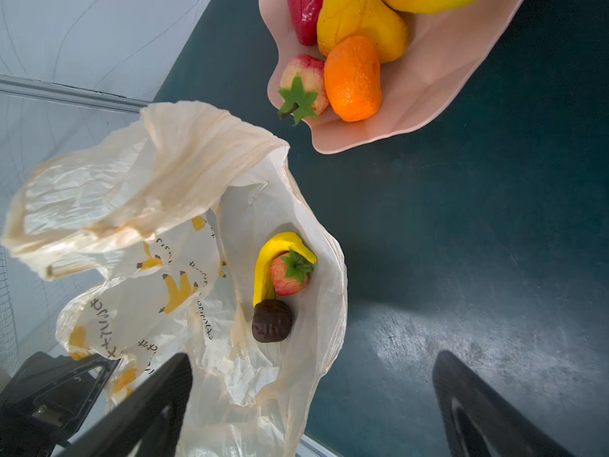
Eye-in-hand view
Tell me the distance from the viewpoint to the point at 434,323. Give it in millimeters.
247
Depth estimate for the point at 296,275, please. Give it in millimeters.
334
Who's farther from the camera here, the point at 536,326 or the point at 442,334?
point at 442,334
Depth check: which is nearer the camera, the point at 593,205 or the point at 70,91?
point at 593,205
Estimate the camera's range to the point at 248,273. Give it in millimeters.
460
